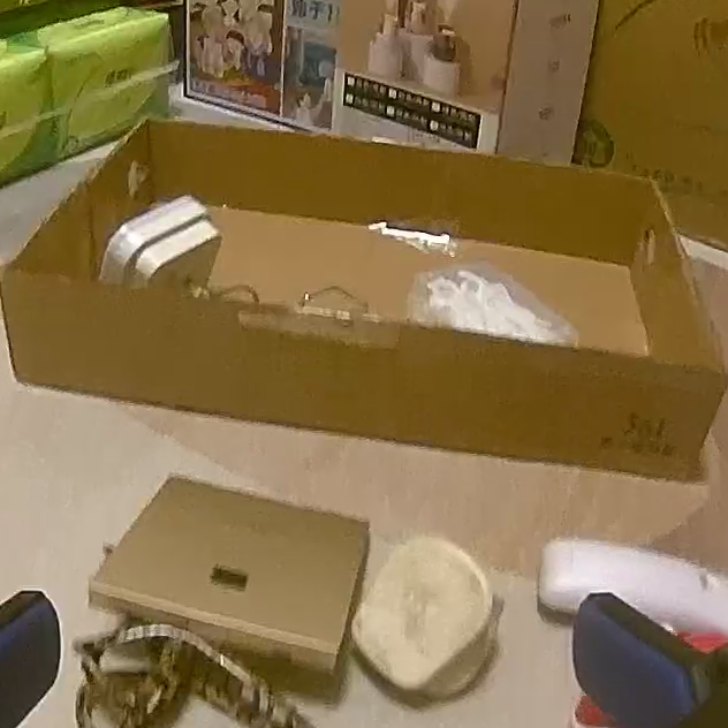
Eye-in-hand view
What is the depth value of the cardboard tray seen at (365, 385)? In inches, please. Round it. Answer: 15 in.
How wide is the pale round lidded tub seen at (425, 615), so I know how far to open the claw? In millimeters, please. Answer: 53 mm.
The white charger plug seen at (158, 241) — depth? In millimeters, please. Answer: 413 mm.
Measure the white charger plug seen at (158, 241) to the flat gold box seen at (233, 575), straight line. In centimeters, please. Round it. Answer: 19 cm.
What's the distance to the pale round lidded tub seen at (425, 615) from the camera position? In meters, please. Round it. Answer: 0.28 m.
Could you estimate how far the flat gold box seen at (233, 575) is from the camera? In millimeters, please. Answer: 293 mm.
